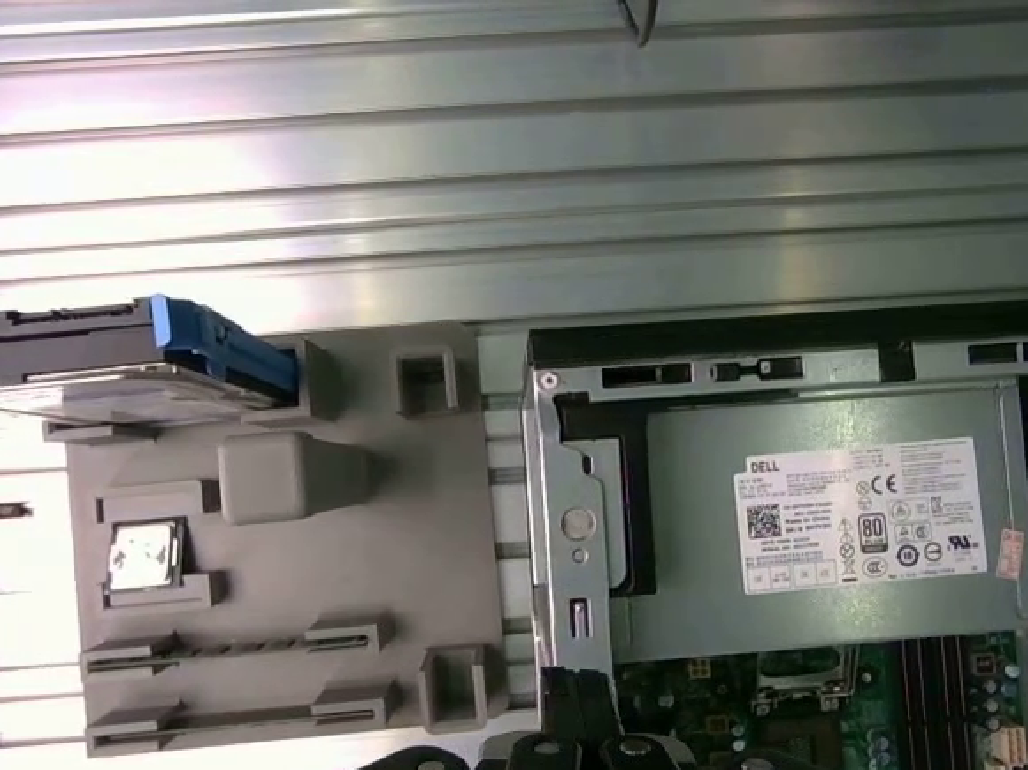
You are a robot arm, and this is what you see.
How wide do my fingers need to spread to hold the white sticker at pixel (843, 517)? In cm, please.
4.1
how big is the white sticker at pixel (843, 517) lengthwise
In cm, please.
7.7
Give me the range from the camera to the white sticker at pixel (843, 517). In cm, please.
21.6
